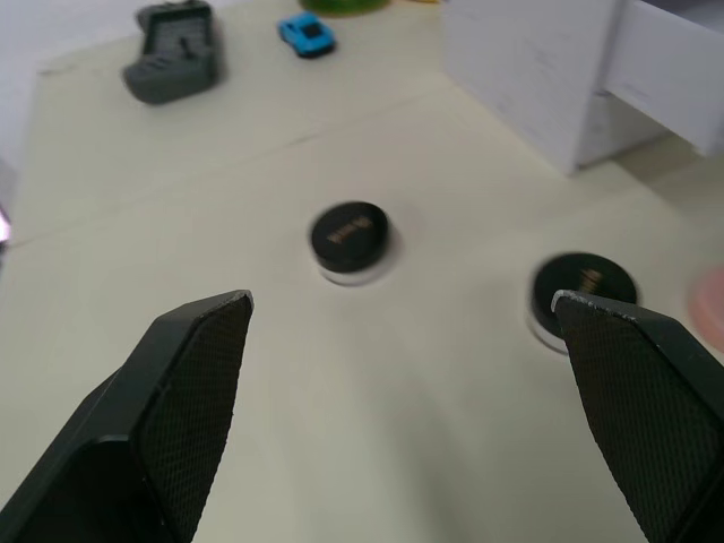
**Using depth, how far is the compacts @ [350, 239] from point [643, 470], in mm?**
224 millimeters

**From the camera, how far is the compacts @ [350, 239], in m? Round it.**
0.28 meters

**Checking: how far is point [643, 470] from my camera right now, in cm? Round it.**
7 centimeters

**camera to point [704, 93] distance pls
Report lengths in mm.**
211 millimeters

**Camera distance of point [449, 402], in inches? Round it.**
9 inches

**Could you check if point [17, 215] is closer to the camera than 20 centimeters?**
no

